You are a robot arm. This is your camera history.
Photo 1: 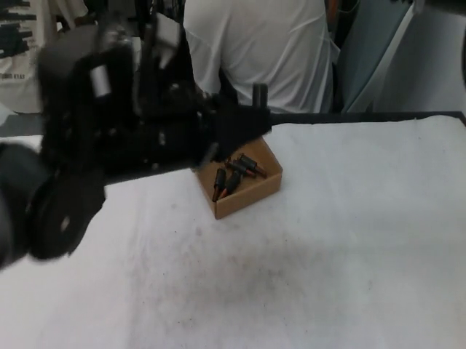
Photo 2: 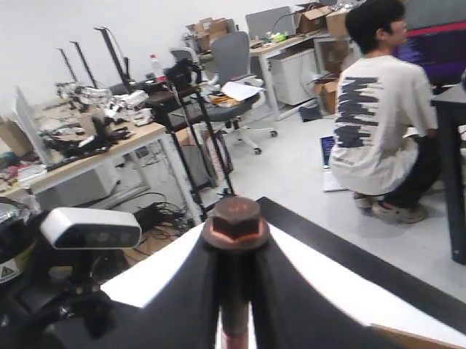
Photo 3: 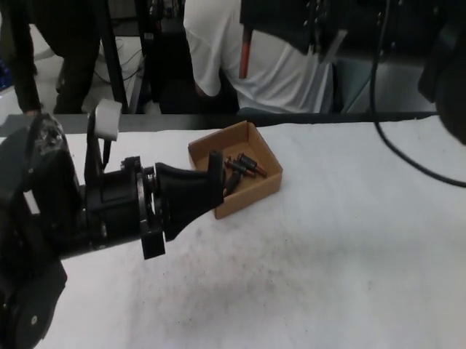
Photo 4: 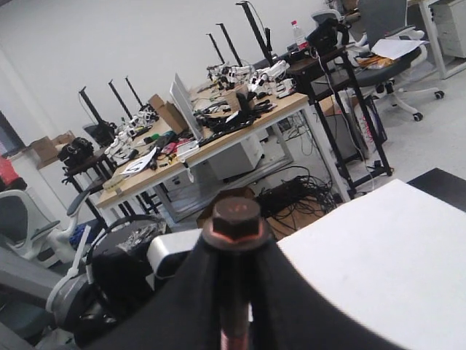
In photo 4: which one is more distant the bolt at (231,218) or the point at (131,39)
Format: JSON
{"estimate": "point at (131,39)"}
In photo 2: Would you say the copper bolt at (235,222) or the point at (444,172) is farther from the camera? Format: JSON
{"estimate": "point at (444,172)"}
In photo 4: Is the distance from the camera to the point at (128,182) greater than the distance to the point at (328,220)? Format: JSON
{"estimate": true}
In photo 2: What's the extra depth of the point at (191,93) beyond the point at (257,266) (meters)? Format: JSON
{"estimate_m": 2.04}
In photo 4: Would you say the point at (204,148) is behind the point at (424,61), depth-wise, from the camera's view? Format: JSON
{"estimate": false}
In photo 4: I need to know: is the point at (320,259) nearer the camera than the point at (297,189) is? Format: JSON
{"estimate": true}
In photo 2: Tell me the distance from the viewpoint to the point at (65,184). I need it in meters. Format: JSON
{"estimate_m": 3.01}
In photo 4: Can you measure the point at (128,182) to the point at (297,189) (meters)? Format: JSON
{"estimate_m": 0.96}
